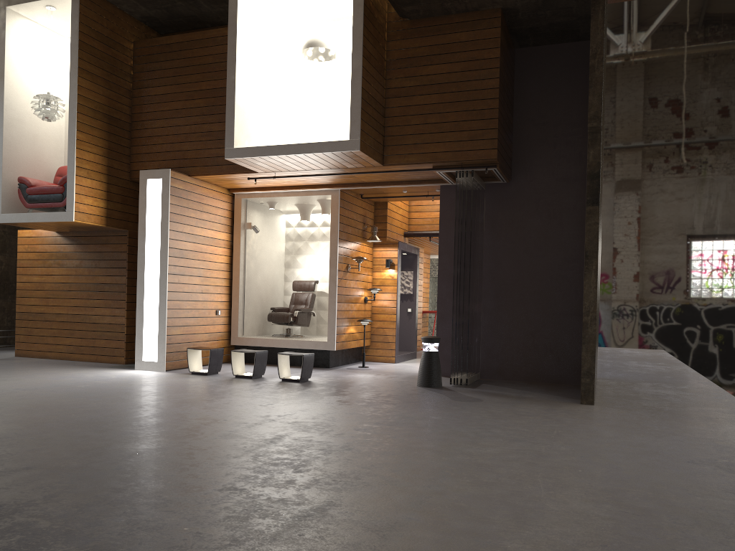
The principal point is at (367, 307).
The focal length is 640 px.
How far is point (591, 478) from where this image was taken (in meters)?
4.19

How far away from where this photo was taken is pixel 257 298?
11815 millimetres

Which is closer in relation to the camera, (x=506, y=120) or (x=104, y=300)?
(x=506, y=120)

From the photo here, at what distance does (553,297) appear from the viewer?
31.2 feet

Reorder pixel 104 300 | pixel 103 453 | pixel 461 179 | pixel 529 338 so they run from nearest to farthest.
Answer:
pixel 103 453, pixel 461 179, pixel 529 338, pixel 104 300

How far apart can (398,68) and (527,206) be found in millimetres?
2801

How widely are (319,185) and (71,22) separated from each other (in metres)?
4.37

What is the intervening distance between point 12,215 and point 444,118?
676cm

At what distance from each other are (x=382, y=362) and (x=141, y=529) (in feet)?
30.2

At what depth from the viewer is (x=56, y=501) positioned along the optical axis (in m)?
3.42

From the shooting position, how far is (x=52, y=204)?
9783 mm

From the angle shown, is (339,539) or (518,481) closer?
(339,539)

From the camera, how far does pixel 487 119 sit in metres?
8.49

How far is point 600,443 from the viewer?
5.28m

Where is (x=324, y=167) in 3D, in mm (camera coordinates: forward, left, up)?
(9166, 626, 2016)

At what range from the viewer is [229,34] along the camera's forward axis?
28.8 ft

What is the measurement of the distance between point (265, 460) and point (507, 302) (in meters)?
6.13

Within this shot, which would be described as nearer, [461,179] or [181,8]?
[461,179]

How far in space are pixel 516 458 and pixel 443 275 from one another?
5.63m

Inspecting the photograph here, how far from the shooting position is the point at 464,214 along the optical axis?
8.95 meters

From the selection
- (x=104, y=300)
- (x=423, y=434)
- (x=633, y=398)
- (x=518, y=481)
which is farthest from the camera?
(x=104, y=300)

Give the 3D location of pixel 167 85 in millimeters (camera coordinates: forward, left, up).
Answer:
(10251, 3223, 3585)

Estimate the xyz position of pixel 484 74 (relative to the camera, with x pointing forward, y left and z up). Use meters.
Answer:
(8.47, -1.55, 3.11)
